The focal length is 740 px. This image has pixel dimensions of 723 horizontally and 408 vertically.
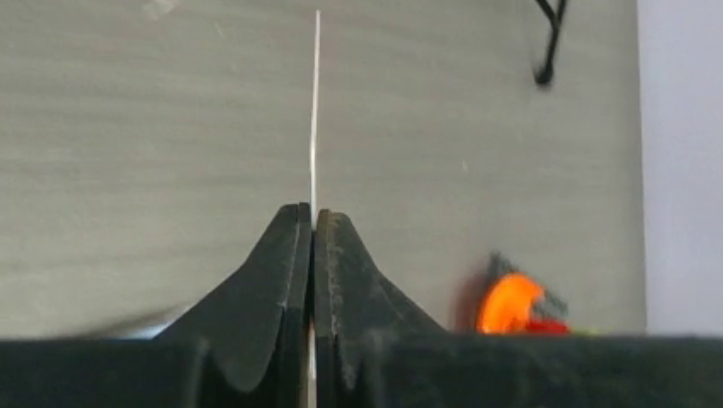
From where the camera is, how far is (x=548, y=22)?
29.08 inches

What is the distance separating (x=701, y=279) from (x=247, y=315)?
35.73 inches

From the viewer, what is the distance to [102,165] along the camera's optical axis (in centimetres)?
38.5

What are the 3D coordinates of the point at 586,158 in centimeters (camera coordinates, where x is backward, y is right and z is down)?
(-79.4, 23.8, -4.9)

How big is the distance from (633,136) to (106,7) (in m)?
0.685

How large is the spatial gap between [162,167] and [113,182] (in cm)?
3.2

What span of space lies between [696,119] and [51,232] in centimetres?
77.1

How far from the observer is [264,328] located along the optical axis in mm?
84

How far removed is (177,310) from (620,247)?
1.930ft

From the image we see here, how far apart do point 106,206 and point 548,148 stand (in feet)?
1.568

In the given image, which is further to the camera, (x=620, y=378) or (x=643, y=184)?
(x=643, y=184)

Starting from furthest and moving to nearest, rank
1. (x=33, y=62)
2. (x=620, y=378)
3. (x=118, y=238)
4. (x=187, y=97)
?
(x=187, y=97) → (x=118, y=238) → (x=33, y=62) → (x=620, y=378)

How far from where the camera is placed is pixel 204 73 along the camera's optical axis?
1.419 ft

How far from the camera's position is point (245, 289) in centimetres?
9.8

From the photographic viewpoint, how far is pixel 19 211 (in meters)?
0.353

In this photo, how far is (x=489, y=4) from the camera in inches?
25.98

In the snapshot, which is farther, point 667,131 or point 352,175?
point 667,131

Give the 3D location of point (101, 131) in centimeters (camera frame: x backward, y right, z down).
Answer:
(-38.4, -14.0, -3.9)

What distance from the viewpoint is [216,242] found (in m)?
0.441

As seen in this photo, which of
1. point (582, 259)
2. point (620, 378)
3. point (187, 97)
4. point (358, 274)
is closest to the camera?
point (620, 378)

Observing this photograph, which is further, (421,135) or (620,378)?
(421,135)

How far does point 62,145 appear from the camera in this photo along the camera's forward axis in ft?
1.208

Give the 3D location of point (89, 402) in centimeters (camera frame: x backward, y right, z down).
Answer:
(-3.2, -1.2, 0.9)
